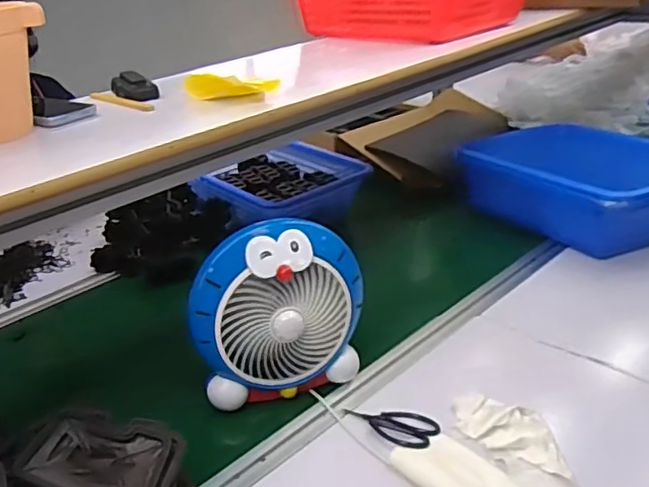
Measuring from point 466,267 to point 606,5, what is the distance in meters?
0.632

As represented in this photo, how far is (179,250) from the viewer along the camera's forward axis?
1.162 metres

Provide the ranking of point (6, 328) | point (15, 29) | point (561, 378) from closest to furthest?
1. point (15, 29)
2. point (6, 328)
3. point (561, 378)

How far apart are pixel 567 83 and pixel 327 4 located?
3.443ft

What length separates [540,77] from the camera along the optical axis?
6.938 feet

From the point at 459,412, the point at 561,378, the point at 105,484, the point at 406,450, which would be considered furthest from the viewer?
the point at 561,378

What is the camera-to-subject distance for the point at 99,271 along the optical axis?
1095mm

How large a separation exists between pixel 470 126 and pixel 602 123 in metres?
0.363

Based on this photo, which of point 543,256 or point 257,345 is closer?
point 257,345

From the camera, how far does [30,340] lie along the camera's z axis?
0.914 meters

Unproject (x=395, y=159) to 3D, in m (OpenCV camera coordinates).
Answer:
(0.151, -0.197, 1.507)

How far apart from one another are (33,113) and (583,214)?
0.913m

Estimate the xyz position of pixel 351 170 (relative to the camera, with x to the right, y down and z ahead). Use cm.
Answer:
(4.6, -15.5, 133.0)

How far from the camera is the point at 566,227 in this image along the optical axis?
1.184m

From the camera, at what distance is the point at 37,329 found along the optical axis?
0.937m

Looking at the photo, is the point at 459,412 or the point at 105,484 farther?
the point at 459,412

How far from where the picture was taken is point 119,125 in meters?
0.739

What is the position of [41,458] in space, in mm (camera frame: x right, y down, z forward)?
(-291, 224, 556)

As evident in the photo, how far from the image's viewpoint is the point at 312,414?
79.0cm

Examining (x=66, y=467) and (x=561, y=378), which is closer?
(x=66, y=467)

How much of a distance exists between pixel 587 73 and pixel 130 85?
159.2 centimetres

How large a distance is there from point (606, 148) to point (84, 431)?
1.164 m

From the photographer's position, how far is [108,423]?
619 millimetres
